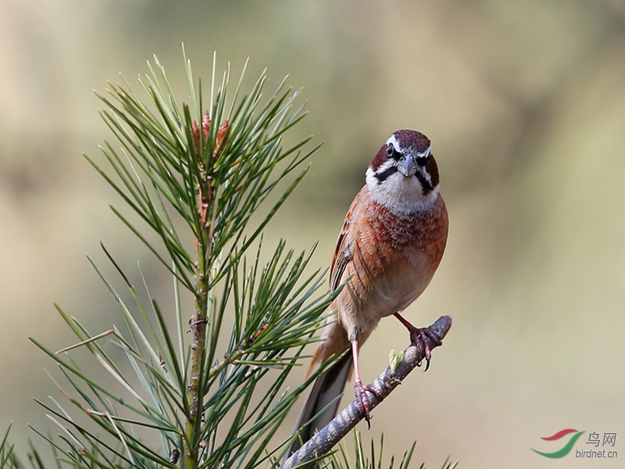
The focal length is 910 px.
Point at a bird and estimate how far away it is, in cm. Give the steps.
Position in the image: (379, 267)
Edge pixels: (292, 452), (424, 137)
Apparent span = sqrt((424 - 292)^2 + (452 - 137)^2) = 342 px
Physical span ≈ 13.5 cm
Distance from the camera = focal length * physical span / apparent span = 910 * 13.5 / 342 = 35.9 cm
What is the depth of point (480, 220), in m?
0.46
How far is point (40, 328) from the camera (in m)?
0.47
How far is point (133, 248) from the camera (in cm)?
45.5
